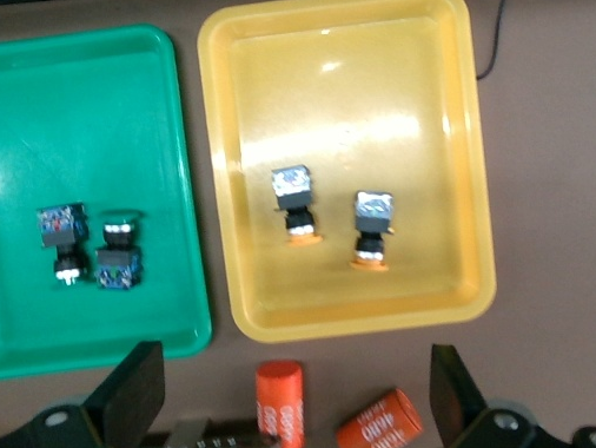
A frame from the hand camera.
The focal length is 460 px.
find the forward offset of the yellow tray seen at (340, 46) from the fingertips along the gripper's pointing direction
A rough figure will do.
33 cm
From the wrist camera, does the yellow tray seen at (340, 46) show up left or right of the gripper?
Right
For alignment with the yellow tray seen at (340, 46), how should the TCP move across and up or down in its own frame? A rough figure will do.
Right 2 cm and up 17 cm
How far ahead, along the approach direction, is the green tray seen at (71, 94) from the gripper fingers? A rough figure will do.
33 cm
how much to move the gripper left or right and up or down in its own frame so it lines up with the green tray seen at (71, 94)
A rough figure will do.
Left 26 cm and up 12 cm
